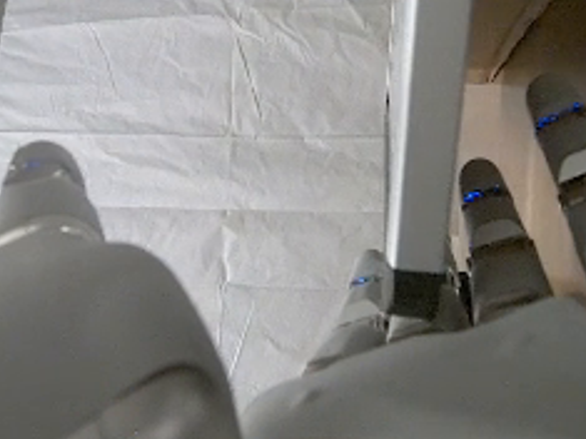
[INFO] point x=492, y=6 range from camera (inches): 11.0
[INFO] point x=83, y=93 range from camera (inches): 39.1
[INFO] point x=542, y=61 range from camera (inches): 11.1
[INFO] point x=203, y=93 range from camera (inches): 37.7
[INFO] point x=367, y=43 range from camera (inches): 36.2
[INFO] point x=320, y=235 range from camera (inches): 35.9
